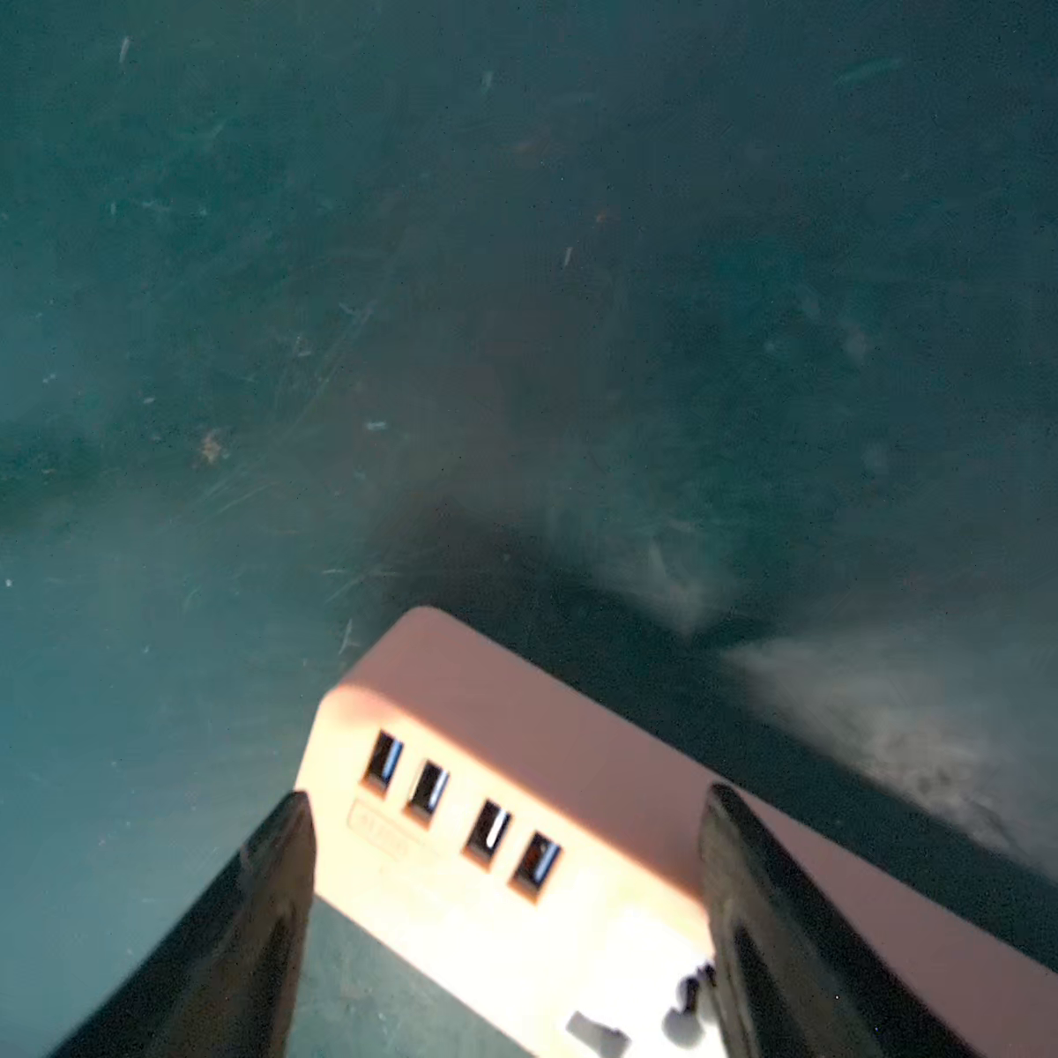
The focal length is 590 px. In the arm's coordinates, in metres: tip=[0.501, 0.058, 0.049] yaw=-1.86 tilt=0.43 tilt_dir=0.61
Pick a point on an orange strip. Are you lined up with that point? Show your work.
Orange strip: pixel (563, 733)
Spot straight below the gripper: (507, 813)
Error right in the picture ≈ 0.007 m
Error up in the picture ≈ 0.009 m
Picture right, in the arm's axes = (cos(yaw), sin(yaw)) = (cos(-1.86), sin(-1.86)) = (-0.285, -0.958)
Picture up, in the arm's axes = (-sin(yaw), cos(yaw)) = (0.958, -0.285)
Move = error right × picture right + error up × picture up = 0.007 × (-0.285, -0.958) + 0.009 × (0.958, -0.285) = (0.007, -0.009) m
Target = tip + move = (0.501, 0.058) + (0.007, -0.009) = (0.508, 0.049) m
Length of the move = √(0.007² + (-0.009)²) = 0.011 m
Lined up (within 0.02 m)? 0.011 < 0.02, so yes
